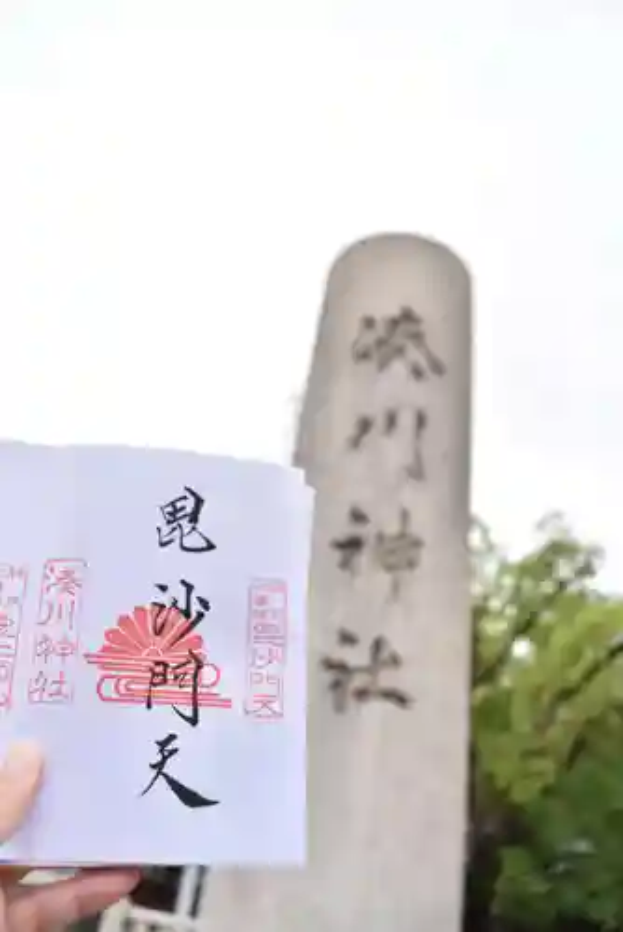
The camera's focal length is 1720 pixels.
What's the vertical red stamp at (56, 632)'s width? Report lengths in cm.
around 1.6 cm
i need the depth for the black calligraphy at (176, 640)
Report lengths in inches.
around 26.8 in
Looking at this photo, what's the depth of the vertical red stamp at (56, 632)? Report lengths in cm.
around 67.4 cm
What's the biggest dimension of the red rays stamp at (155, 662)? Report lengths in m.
around 0.060 m
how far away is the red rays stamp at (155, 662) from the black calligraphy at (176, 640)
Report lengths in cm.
around 1.2 cm
